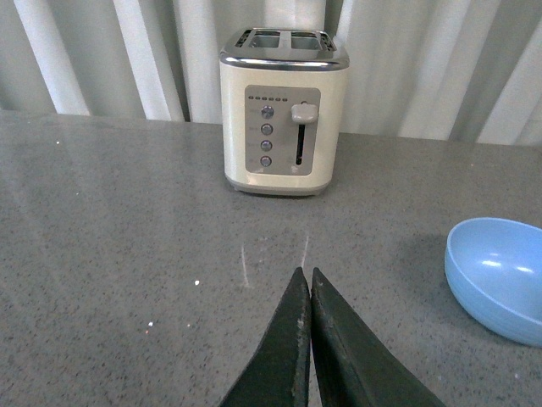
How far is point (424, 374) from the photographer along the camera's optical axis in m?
0.26

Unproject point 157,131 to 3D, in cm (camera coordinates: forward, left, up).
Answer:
(65.8, 22.0, 15.1)

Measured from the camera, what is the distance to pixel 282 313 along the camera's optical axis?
0.08m

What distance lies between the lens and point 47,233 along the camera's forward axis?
0.39 meters

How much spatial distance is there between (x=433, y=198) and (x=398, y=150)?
0.17 meters

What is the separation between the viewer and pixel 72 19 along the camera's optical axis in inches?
23.79

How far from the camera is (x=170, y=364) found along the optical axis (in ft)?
0.86

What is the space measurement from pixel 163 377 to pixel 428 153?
22.17 inches

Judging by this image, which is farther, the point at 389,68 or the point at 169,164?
the point at 389,68

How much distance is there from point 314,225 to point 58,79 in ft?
1.94

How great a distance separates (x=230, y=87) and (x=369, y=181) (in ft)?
0.85

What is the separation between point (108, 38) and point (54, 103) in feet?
0.66

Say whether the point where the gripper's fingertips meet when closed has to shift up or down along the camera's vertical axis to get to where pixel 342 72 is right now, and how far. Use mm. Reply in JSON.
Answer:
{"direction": "up", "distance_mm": 171}

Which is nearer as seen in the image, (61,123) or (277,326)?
(277,326)

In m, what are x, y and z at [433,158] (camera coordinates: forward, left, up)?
(0.590, -0.285, 0.087)

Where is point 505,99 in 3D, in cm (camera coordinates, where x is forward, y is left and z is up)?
(59.6, -41.8, 19.4)

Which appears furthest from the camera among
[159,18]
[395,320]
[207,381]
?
[159,18]

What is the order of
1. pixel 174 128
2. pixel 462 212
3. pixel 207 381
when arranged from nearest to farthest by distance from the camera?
pixel 207 381, pixel 462 212, pixel 174 128

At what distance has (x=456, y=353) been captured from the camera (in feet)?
0.91

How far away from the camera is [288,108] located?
1.244ft

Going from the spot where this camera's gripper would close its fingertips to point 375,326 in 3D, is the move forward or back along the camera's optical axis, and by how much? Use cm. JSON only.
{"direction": "forward", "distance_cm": 19.6}

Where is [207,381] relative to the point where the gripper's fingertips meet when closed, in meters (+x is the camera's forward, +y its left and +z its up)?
(0.151, 0.056, -0.108)

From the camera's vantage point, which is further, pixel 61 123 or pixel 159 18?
pixel 61 123

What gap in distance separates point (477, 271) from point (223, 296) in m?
0.26

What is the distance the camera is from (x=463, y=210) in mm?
455

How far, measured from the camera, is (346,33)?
1.827 ft

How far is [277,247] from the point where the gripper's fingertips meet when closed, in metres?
0.28
